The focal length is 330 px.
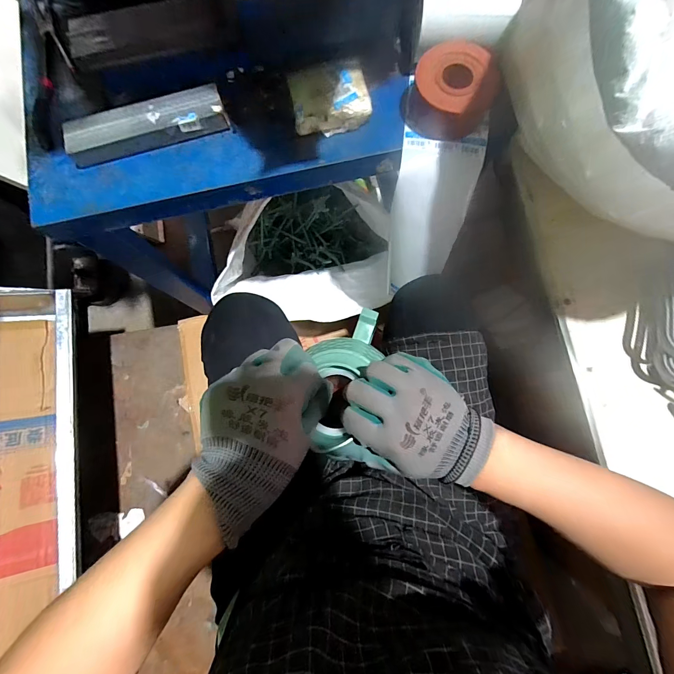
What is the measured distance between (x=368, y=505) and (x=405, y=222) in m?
0.39

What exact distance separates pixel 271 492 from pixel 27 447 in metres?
0.81

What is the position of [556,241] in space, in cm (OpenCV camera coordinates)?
(32.4, -14.2, 48.5)

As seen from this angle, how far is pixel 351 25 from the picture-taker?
0.42 meters

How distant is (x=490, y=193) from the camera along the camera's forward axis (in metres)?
0.57

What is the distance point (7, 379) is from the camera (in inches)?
29.45

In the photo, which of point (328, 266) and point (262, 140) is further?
point (328, 266)

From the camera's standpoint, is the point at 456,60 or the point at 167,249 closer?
the point at 456,60

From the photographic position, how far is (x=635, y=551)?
0.843ft

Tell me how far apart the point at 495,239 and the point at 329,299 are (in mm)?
366

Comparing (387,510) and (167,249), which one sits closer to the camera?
(387,510)

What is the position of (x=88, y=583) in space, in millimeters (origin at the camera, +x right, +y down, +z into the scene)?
(-174, 173, 230)

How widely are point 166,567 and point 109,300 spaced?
1105 mm

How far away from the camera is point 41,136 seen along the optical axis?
17.45 inches

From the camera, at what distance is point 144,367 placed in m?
0.94

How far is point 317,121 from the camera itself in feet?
1.37

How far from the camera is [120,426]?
901 mm

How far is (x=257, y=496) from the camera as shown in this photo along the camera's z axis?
234 mm

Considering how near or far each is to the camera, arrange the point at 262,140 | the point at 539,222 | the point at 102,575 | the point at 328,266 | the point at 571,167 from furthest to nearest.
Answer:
the point at 328,266 > the point at 539,222 > the point at 262,140 > the point at 571,167 > the point at 102,575

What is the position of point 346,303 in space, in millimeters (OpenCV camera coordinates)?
(23, -77, 752)

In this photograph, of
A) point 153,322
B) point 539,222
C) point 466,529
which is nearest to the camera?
point 466,529

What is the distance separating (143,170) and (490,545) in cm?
63.6

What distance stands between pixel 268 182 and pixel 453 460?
41.1 cm
